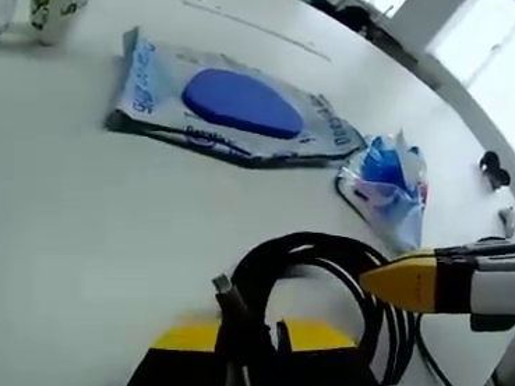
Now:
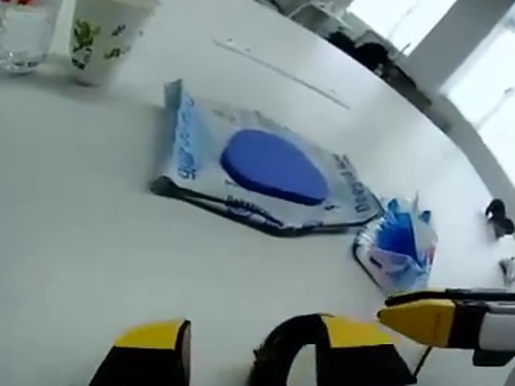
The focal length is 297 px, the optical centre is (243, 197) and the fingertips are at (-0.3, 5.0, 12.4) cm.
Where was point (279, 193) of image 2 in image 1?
[248, 125]
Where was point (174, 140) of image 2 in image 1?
[128, 77]
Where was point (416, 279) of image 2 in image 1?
[408, 211]
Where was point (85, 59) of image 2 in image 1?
[43, 18]
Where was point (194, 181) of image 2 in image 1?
[151, 115]
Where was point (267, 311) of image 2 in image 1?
[236, 241]
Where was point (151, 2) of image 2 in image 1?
out of view
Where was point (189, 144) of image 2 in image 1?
[146, 83]
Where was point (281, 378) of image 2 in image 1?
[252, 312]
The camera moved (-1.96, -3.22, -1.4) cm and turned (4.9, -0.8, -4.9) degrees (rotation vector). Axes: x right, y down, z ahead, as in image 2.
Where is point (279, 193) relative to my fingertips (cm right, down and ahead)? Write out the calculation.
Match in image 1: (248, 125)
Lens distortion: small
Corrected for the turn = (248, 125) rotated by (-4.9, 0.8, 4.9) degrees = (257, 152)
Parallax in y = 152 - 193 = -41 px
Pixels from centre = 152 - 197 = -45 px
Depth = (focal length × move down - pixels from centre × move ahead) / parallax = (297 × (-3.22) - (-45) × (-1.4)) / (-41) = (-956.34 - 63) / (-41) = -1019.34 / (-41) = 24.9 cm
Right of the camera = (x - centre x) × depth / focal length = (279 - 243) × 24.9 / 297 = 3.0 cm
Down from the camera = (y - centre y) × depth / focal length = (193 - 197) × 24.9 / 297 = -0.3 cm
Offset = (right, down, depth) - fingertips = (3.0, -0.3, 24.9) - (-0.3, 5.0, 12.4) = (3.3, -5.3, 12.5) cm
Is that point where the fingertips would close? no
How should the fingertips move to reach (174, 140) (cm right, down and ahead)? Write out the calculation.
Match in image 1: (128, 77)
Lens distortion: too large to triangulate
Estimated depth ≈ 20.8 cm
Right of the camera ≈ -5.0 cm
Down from the camera ≈ -4.2 cm
Offset = (right, down, depth) - fingertips = (-5.0, -4.2, 20.8) - (-0.3, 5.0, 12.4) = (-4.7, -9.2, 8.4) cm
Is that point where the fingertips would close? no
